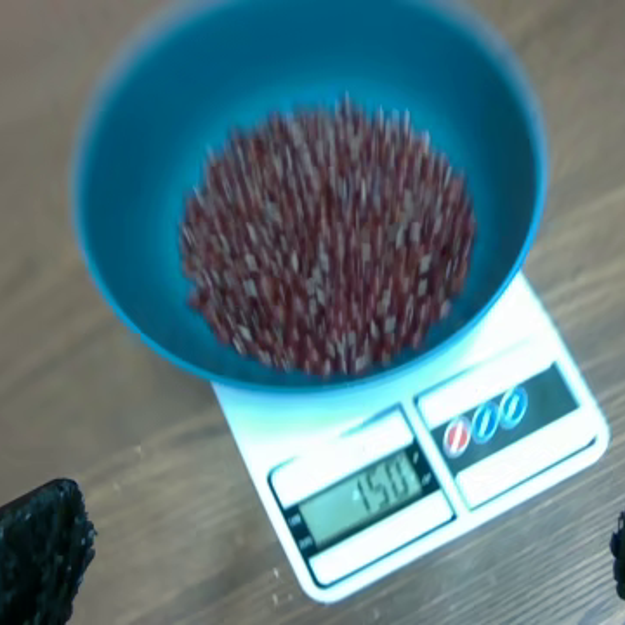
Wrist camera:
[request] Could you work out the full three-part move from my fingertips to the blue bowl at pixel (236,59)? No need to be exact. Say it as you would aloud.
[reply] left fifty-five millimetres, up sixty-four millimetres and forward one hundred ninety-eight millimetres
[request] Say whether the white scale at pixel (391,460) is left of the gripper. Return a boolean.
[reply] false
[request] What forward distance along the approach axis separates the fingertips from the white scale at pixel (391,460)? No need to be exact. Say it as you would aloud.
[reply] one hundred twenty-seven millimetres
